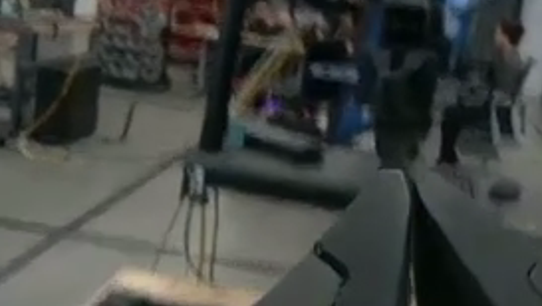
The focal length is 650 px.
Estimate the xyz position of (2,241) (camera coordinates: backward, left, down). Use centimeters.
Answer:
(-296.3, 113.3, 36.7)

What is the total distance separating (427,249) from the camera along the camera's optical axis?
3.45 inches

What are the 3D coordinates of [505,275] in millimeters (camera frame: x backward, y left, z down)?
(-68, -25, 13)

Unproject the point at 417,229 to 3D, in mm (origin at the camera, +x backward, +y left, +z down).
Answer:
(-90, -21, 11)

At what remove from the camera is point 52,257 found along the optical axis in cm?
284.7

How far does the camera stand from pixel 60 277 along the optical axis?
2695mm

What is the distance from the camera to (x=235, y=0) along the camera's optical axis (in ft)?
4.13

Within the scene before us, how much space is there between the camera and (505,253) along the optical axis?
73 millimetres

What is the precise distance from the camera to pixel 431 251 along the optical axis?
0.09 meters

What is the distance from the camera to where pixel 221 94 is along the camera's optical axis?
1307 mm

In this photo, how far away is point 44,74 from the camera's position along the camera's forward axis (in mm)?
4489

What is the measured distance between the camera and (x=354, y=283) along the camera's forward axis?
68 millimetres
